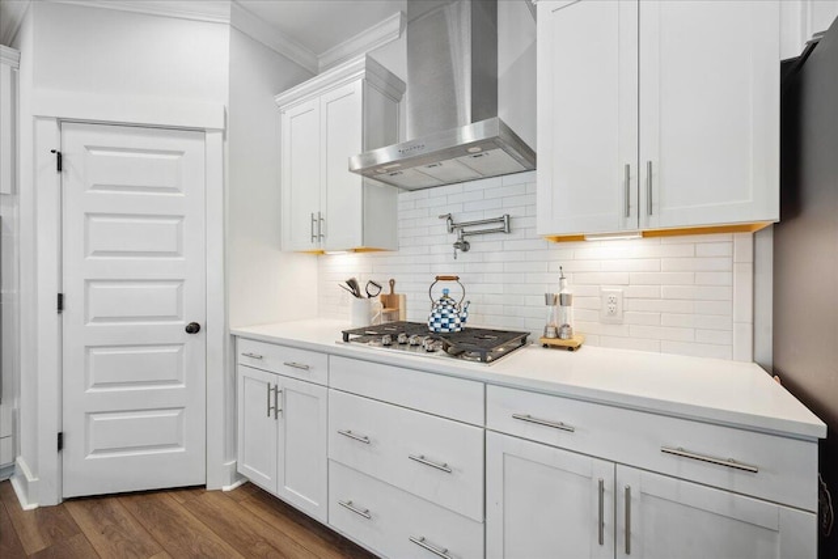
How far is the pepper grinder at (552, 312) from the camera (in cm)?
177.0
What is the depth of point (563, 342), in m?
1.708
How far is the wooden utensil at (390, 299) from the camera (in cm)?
247.5
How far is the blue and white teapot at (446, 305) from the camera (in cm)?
190.4
